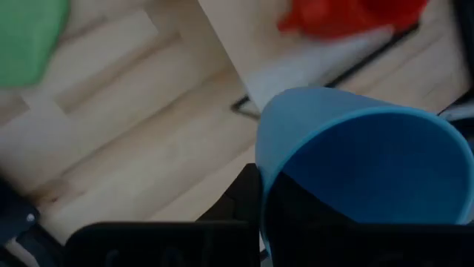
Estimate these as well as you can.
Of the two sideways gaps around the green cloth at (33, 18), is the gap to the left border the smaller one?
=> yes
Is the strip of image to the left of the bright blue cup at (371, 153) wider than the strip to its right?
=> yes
